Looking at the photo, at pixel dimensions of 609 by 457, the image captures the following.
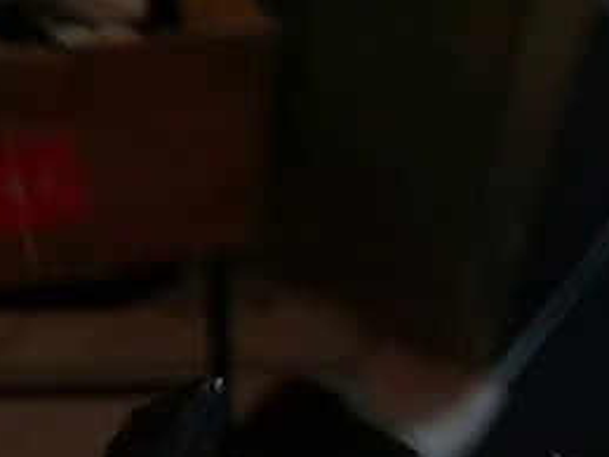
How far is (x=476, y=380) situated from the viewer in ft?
3.31

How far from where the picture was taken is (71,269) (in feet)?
1.98

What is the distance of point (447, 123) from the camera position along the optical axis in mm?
841

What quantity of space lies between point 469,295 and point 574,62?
27.8cm

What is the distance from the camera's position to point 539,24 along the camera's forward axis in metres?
0.74

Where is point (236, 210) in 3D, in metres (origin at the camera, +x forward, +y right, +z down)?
(0.611, -0.043, -0.011)

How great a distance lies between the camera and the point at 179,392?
0.346 feet

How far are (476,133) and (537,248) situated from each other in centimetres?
15.2

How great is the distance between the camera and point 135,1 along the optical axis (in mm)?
690

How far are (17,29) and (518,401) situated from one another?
2.025 ft

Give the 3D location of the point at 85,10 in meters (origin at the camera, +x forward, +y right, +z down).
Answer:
(0.687, -0.153, -0.152)

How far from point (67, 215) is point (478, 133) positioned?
396mm

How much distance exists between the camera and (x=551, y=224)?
3.012 feet

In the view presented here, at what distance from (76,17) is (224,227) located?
0.649 feet

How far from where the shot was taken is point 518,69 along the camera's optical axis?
2.541 feet

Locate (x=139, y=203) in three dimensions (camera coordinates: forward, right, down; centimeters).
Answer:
(58.3, -9.8, -1.5)

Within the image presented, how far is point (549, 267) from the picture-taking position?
99.5 cm
